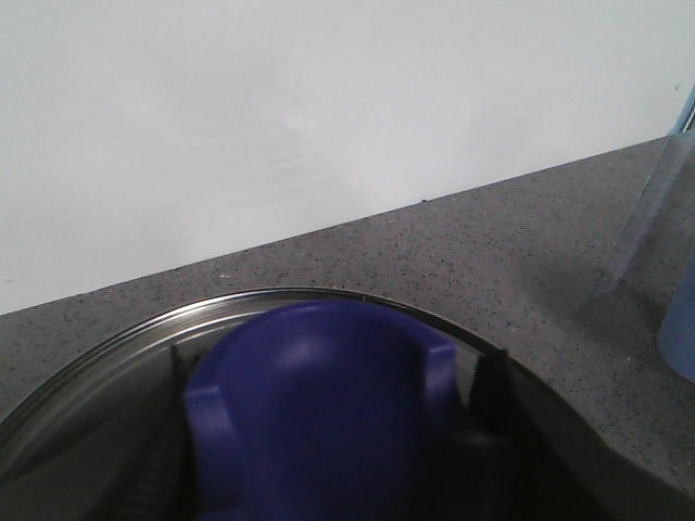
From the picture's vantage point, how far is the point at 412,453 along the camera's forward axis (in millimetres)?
105

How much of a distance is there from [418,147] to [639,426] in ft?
0.837

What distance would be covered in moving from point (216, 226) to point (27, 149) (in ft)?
0.433

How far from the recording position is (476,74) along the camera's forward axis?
0.430 metres

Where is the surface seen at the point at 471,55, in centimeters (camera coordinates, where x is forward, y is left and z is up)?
(41.7, -9.6, 14.2)

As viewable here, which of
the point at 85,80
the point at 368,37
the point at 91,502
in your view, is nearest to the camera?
the point at 91,502

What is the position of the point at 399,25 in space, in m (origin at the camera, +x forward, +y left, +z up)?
(0.370, -0.035, 0.147)

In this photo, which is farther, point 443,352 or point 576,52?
point 576,52

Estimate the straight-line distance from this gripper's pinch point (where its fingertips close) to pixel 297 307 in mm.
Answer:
21

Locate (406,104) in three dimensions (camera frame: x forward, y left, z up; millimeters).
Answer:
(414, -45, 104)

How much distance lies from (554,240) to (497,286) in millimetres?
88

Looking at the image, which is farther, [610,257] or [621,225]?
[621,225]

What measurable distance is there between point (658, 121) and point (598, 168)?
113mm

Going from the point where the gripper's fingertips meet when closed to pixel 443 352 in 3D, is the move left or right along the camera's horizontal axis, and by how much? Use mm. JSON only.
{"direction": "right", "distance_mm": 21}

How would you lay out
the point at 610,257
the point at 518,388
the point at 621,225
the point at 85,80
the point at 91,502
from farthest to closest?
the point at 621,225, the point at 610,257, the point at 85,80, the point at 518,388, the point at 91,502

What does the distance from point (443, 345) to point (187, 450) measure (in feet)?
0.178

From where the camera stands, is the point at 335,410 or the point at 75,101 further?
the point at 75,101

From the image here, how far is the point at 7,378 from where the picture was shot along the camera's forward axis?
12.67 inches

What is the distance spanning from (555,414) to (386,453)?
35 millimetres

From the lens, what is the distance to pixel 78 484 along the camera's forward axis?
0.065m

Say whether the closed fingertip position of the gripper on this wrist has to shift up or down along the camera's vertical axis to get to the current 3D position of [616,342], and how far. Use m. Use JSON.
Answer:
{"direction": "down", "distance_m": 0.041}

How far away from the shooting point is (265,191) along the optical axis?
40.0cm

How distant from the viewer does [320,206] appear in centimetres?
43.7

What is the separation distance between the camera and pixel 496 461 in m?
0.098

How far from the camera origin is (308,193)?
422mm

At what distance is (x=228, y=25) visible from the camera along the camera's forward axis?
31.4 centimetres

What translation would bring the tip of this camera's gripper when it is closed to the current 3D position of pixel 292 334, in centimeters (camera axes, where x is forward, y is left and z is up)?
(0.0, 1.2, 1.2)
